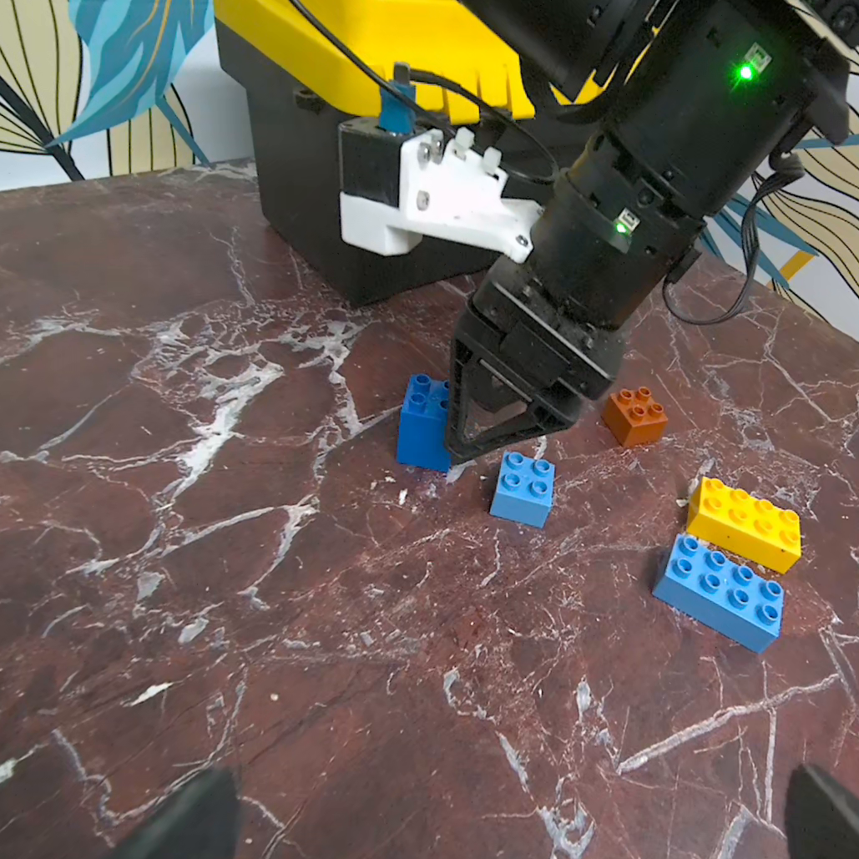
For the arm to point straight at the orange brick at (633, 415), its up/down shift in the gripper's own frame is 5.5 centimeters down.
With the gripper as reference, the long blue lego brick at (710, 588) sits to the right.
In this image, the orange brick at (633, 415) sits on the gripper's right.
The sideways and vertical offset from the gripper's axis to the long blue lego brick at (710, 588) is 10.9 centimeters to the right and 10.1 centimeters down.
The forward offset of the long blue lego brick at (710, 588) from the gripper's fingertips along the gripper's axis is 17.7 centimeters.
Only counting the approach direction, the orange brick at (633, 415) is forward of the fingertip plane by 29.3 centimeters.
